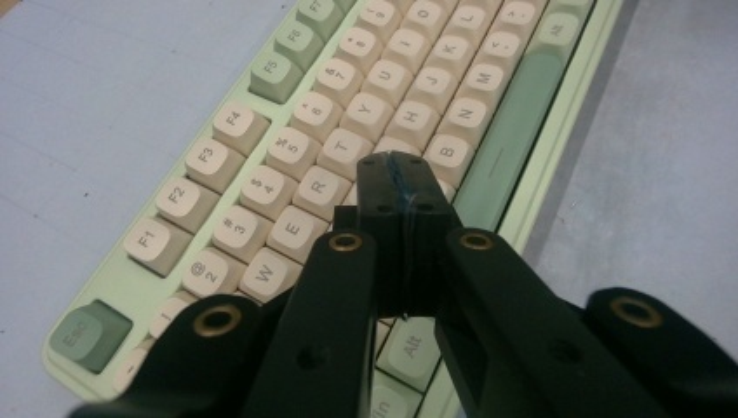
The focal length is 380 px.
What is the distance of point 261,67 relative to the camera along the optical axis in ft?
0.529

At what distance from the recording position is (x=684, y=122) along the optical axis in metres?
0.165

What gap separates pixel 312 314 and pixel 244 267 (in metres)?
0.087

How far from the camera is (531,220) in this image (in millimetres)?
139

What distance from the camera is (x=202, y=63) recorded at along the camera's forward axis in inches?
8.82

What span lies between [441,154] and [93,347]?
139 mm

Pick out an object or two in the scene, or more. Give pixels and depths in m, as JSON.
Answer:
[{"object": "space bar", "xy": [509, 138], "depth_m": 0.143}, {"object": "Esc key", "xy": [89, 333], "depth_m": 0.128}]

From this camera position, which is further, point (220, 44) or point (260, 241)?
point (220, 44)

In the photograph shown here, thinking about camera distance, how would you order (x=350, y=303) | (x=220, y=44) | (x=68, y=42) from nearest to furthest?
1. (x=350, y=303)
2. (x=220, y=44)
3. (x=68, y=42)

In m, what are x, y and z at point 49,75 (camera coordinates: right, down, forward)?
(-0.205, -0.086, 0.240)

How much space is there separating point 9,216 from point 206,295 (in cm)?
15.5

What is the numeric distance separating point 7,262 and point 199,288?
13.7cm

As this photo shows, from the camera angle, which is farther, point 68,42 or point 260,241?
point 68,42

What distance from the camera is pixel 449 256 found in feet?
0.253

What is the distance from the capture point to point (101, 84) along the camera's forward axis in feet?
0.755

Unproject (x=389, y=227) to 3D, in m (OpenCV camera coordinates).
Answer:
(0.004, 0.004, 0.086)

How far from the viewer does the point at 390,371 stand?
0.392 ft

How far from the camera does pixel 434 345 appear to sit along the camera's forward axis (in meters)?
0.119
